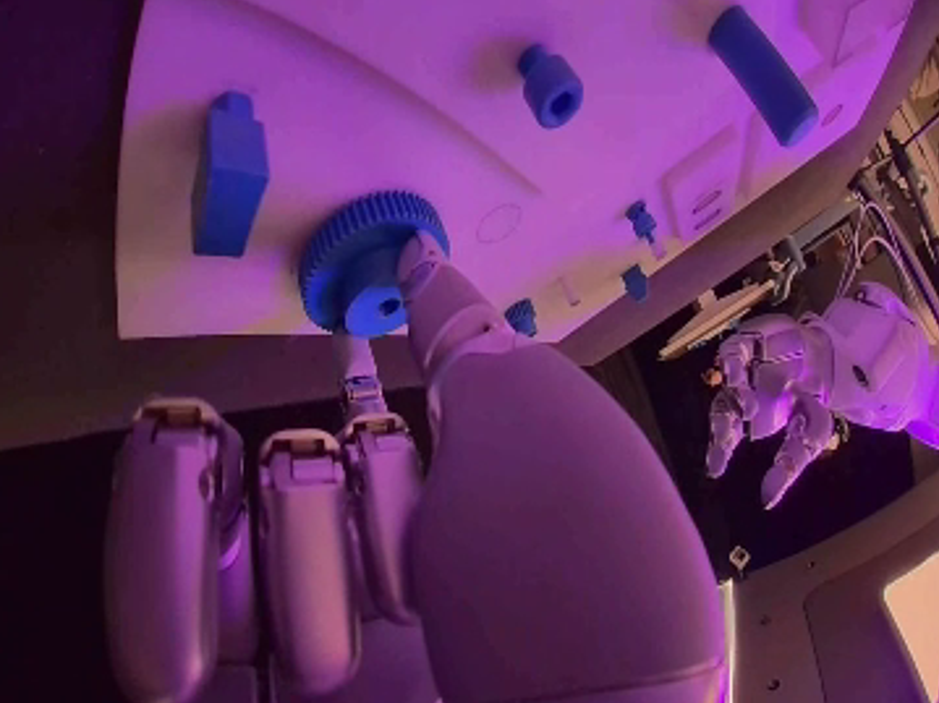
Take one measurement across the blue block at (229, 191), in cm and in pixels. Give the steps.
Actual size: about 3.1 cm
Opposite edges: (218, 258), (245, 95)
Size in the image = sqrt((245 - 218)^2 + (258 - 95)^2) = 165 px
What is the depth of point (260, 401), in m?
0.234
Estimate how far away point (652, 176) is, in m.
0.159
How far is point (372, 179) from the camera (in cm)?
10.3
